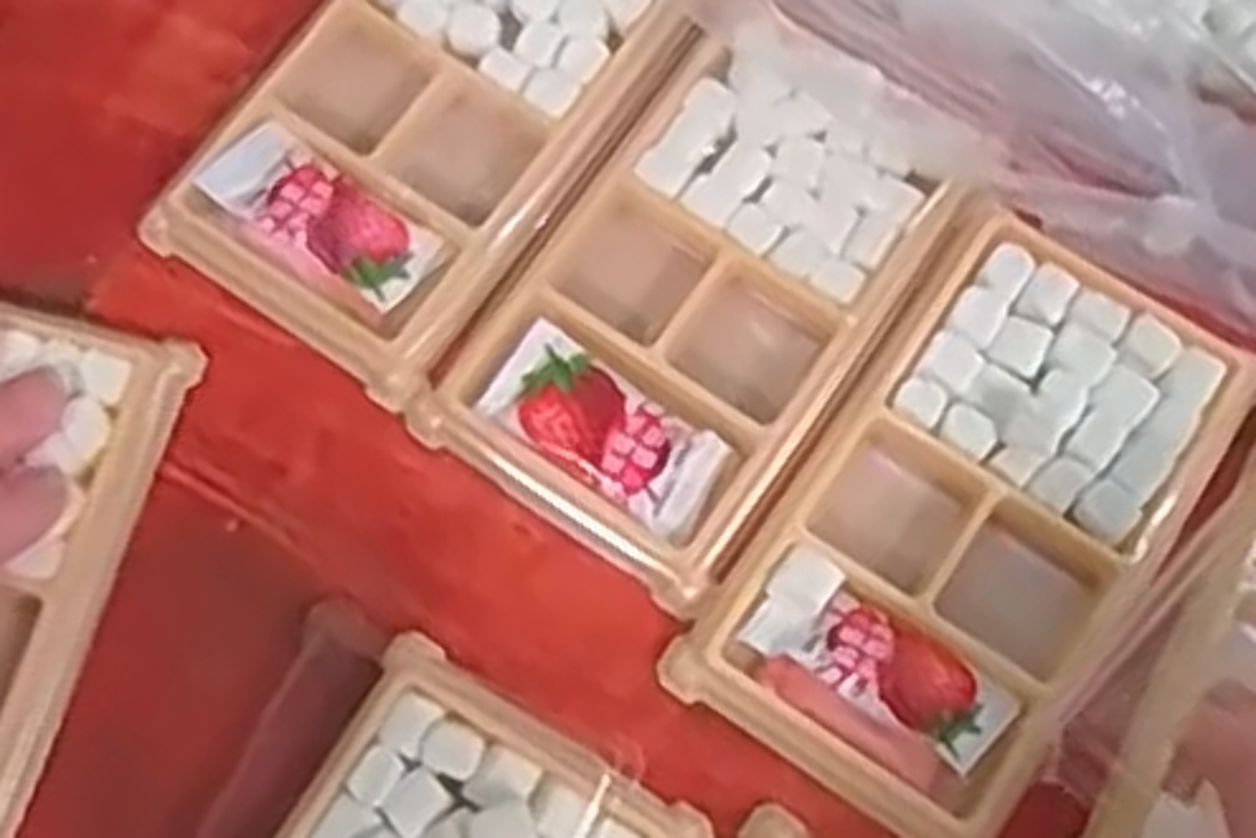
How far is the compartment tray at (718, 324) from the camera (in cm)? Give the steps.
Edge pixels: (838, 99), (550, 518)
True size ~ 11.9 cm
Size in the image = sqrt((838 - 550)**2 + (518 - 99)**2) = 508 px
Focal length ~ 1640 px
Distance from the camera = focal length * true size / size in the image = 1640 * 11.9 / 508 = 38.4 cm
